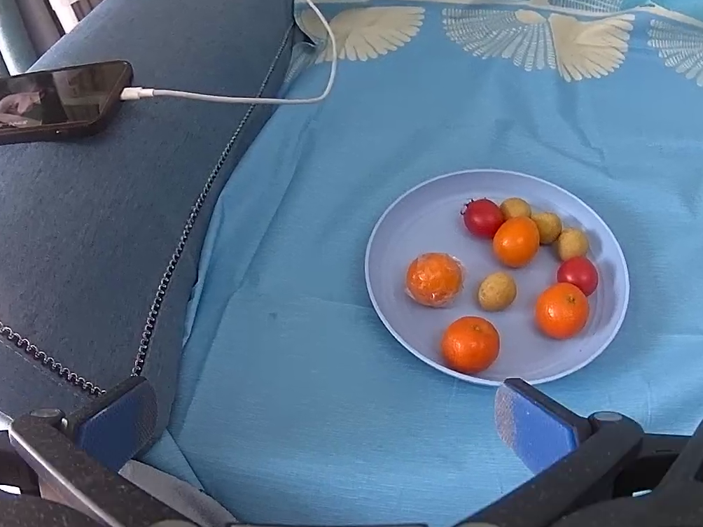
Prompt: If the dark phone at (36, 106) gets towed away from the middle of the image, which side goes last, left or right?
(A) left
(B) right
Response: (B)

Prompt: Knock the plastic-wrapped mandarin at (435, 280) into the blue sofa armrest at (78, 237): which way does the blue sofa armrest at (78, 237) go on camera, right or left?
(A) left
(B) right
Response: (A)

Prompt: To centre the dark phone at (36, 106) in the next shot, should the wrist yaw left or right?
(A) right
(B) left
Response: (B)

Prompt: Pushed sideways the long way to the frame's border, which border does the blue sofa armrest at (78, 237) hit, left or right?
(A) right
(B) left
Response: (A)

